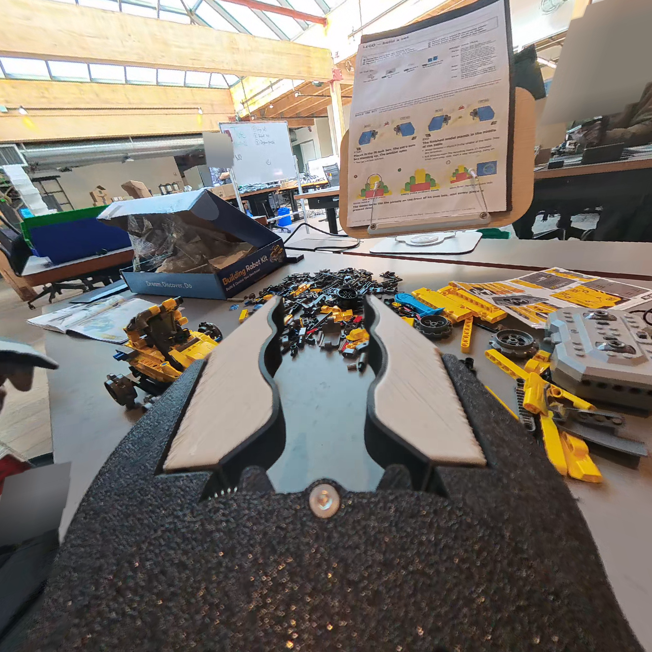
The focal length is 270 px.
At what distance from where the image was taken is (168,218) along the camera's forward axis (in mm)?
618

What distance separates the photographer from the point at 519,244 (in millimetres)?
554

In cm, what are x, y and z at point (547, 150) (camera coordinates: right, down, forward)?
(111.1, -87.8, 136.9)

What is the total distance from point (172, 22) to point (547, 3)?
6081mm

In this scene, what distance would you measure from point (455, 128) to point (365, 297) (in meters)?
0.55

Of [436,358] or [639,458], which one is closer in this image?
[436,358]

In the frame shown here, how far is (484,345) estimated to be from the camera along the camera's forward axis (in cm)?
29.2

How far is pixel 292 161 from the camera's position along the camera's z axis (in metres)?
3.45

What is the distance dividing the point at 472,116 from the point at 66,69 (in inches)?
312.62

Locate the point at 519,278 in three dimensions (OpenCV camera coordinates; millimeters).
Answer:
(289, -71, 410)

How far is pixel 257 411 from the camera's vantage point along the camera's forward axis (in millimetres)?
74

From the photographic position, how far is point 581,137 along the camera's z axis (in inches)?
59.11

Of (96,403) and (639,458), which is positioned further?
(96,403)

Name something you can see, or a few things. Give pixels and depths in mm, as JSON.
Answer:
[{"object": "stand", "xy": [430, 116], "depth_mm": 517}, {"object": "grey hub block", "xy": [607, 356], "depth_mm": 198}, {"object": "open blue kit box", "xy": [197, 254], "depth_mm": 617}, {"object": "booklet", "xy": [91, 317], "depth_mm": 557}]

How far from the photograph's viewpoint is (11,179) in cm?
318.5

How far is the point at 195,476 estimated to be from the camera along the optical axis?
5.9 cm

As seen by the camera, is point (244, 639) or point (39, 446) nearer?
point (244, 639)

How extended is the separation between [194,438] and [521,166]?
62.2 cm
